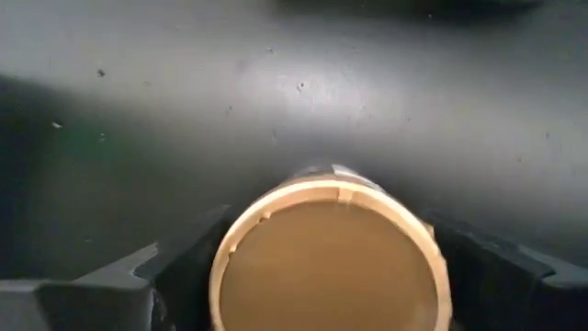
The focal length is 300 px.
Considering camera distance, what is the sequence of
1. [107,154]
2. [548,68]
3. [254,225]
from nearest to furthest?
[254,225], [548,68], [107,154]

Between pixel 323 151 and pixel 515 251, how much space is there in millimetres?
116

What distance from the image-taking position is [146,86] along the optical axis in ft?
0.597

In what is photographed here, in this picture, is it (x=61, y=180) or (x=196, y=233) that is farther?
(x=61, y=180)

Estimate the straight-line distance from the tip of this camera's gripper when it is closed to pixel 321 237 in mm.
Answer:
30

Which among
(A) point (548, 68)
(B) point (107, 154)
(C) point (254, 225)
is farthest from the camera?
(B) point (107, 154)

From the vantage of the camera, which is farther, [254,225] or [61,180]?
[61,180]

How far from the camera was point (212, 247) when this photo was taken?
91 mm

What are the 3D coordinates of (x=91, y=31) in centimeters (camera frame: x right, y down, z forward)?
(-12.8, -8.5, 18.3)

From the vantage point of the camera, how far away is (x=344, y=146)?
0.573ft

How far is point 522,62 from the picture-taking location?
0.164 meters

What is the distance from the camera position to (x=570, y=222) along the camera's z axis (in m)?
0.167

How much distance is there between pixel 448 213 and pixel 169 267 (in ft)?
0.514

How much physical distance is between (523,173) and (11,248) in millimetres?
322

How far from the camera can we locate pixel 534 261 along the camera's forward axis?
0.065 m

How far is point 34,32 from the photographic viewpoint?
0.609 feet

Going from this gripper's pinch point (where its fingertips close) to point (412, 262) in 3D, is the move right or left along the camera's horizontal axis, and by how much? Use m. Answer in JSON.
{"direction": "right", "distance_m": 0.020}

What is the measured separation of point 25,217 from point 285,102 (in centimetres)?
18.6

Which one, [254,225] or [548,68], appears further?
[548,68]

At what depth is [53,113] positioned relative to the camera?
7.40 inches

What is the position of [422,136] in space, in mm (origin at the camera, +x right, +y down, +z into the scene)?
(71, -18, 171)

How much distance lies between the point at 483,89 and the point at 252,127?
0.134 meters

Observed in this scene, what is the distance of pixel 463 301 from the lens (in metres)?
0.082

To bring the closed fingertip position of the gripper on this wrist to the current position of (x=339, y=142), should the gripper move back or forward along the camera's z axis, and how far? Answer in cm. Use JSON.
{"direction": "forward", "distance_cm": 6.6}

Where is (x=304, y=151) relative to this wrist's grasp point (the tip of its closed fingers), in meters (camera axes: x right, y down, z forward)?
(-0.007, -0.029, 0.068)

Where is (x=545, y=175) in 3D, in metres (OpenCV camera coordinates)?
(0.139, 0.004, 0.167)

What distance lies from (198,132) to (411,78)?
0.422ft
